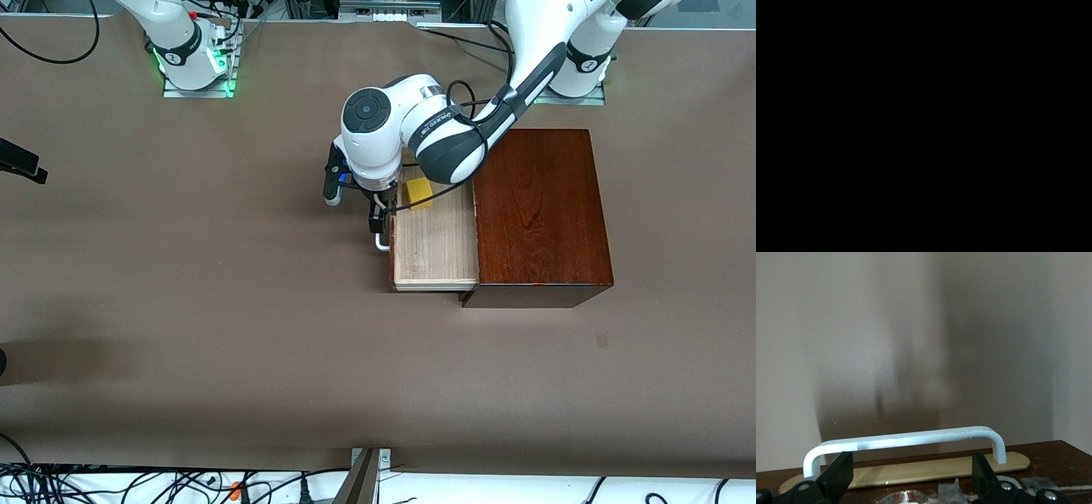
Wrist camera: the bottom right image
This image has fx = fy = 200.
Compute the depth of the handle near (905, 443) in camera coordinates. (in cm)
17
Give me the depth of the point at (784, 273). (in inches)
11
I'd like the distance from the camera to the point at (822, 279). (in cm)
28
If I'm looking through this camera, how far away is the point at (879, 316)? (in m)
0.29
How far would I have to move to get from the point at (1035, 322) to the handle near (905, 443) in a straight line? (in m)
0.26
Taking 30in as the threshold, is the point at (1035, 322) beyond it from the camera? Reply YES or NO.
NO
